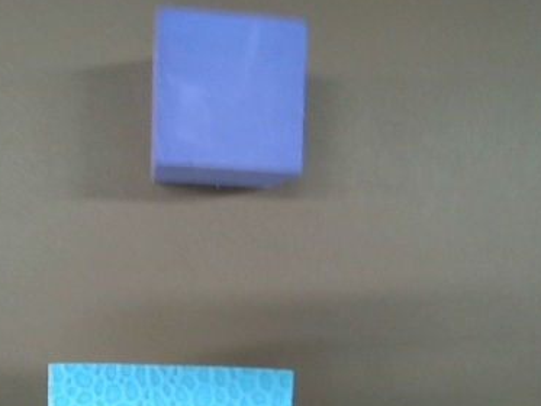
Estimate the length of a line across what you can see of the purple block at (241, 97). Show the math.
Actual span ≈ 6.0 cm
Edge pixels: (154, 95), (303, 100)
Span in the image = sqrt((303 - 154)^2 + (100 - 95)^2) = 149 px
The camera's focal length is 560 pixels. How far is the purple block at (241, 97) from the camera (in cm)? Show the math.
Depth = focal length * actual span / span in the image = 560 * 6.0 / 149 = 22.6 cm
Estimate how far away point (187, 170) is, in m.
0.237
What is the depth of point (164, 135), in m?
0.220
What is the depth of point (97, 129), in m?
0.271
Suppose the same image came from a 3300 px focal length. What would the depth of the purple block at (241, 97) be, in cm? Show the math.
Depth = focal length * actual span / span in the image = 3300 * 6.0 / 149 = 132.9 cm
